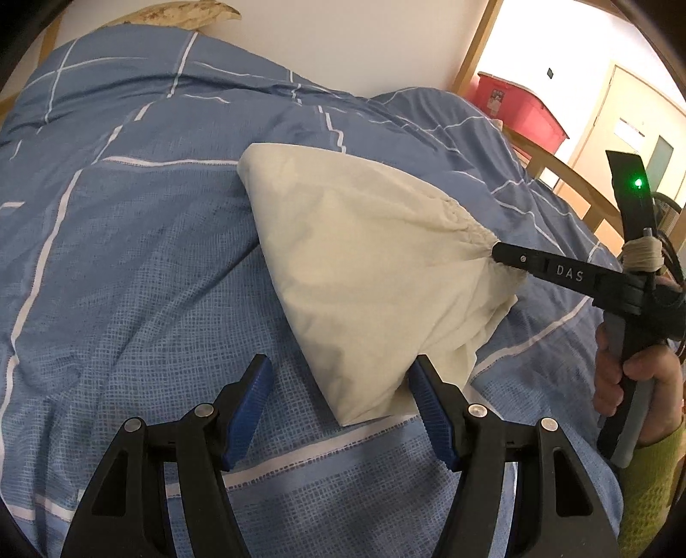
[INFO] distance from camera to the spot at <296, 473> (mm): 88
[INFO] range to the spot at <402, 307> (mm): 123
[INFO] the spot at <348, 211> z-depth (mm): 157
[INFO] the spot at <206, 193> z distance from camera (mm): 184
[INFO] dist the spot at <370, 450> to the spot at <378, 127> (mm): 525
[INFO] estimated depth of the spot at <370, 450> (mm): 102
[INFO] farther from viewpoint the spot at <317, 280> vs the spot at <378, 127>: spot at <378, 127>
